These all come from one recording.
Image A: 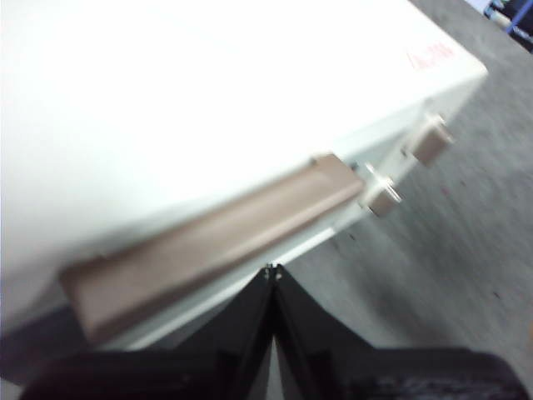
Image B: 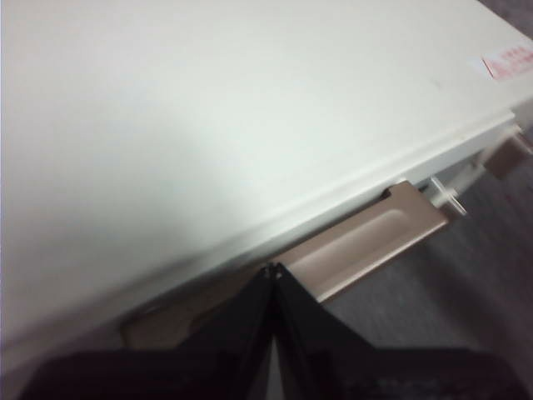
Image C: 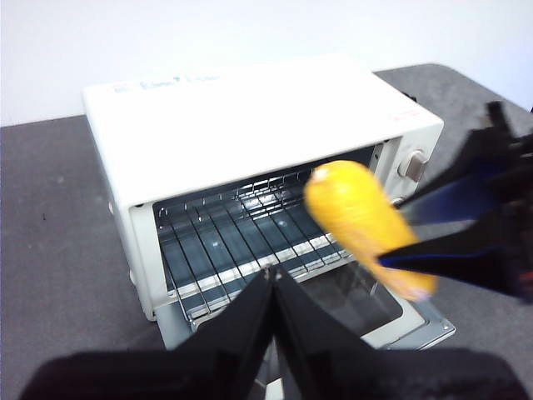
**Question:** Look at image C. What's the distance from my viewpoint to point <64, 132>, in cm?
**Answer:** Depth: 69.8 centimetres.

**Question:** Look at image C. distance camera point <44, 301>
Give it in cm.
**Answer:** 44.6 centimetres from the camera.

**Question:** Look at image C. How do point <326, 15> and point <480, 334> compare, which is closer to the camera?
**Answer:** Point <480, 334> sits closer.

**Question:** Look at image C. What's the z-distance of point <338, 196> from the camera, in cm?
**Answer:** Looks like 24.9 centimetres.

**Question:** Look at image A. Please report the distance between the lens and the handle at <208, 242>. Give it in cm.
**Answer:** The depth is 15.3 centimetres.

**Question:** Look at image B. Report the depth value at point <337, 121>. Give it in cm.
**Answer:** I'd estimate 16.7 centimetres.

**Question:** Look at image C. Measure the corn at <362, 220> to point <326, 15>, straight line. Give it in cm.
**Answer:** 69.3 centimetres

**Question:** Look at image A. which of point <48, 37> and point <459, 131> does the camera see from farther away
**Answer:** Point <459, 131> sits farther back.

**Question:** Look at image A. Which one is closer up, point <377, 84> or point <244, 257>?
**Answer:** Should be point <244, 257>.

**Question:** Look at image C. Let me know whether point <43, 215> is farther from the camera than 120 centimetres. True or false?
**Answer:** False

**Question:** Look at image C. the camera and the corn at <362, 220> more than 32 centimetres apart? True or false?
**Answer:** False

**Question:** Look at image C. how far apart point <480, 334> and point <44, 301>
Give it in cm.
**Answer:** I'd say 52.2 centimetres.

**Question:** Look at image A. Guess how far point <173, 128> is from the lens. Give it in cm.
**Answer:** The depth is 16.4 centimetres.

